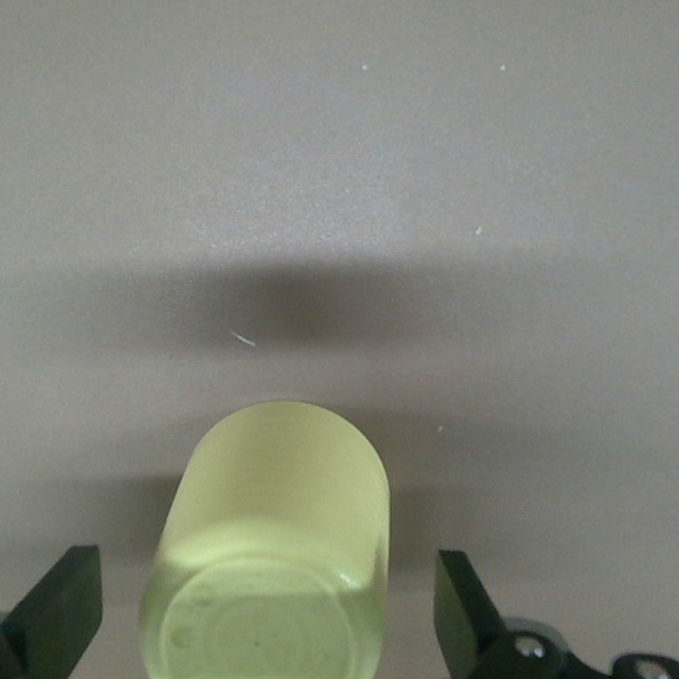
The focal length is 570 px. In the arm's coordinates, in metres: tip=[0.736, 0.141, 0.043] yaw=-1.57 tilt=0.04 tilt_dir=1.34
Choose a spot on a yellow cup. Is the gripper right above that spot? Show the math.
Yellow cup: at (264, 604)
Spot straight below the gripper: (274, 563)
Offset right in the picture ~ 0.002 m
Offset up in the picture ~ 0.011 m (measured in the arm's xy plane; from this camera angle, the point appears below the landing spot)
Picture right, in the arm's axes = (cos(yaw), sin(yaw)) = (cos(-1.57), sin(-1.57)) = (0.001, -1.000)
Picture up, in the arm's axes = (-sin(yaw), cos(yaw)) = (1.000, 0.001)
Move = offset right * picture right + offset up * picture up = 0.002 * (0.001, -1.000) + 0.011 * (1.000, 0.001) = (0.011, -0.002) m
Target = tip + move = (0.736, 0.141) + (0.011, -0.002) = (0.747, 0.139) m
Distance to move = sqrt(0.011**2 + (-0.002)**2) = 0.011 m
Lined up (within 0.02 m)? 0.011 < 0.02, so yes
